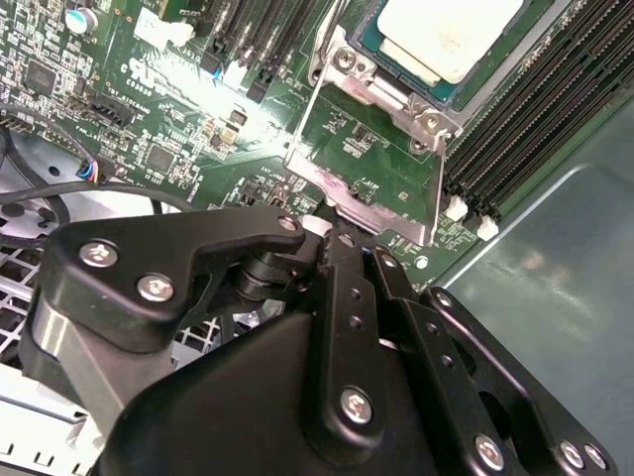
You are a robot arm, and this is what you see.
- point column 619, row 395 distance from lens: 15.1 centimeters
- nearer of point column 473, row 225 and point column 230, row 391: Point column 230, row 391
- camera depth of point column 198, row 71: 16.8 centimeters
- d(point column 473, row 225, point column 597, row 120): 7.1 centimeters
- point column 508, row 28 depth value: 15.1 centimeters
- measured distance point column 508, row 28 to point column 230, row 391: 16.4 centimeters
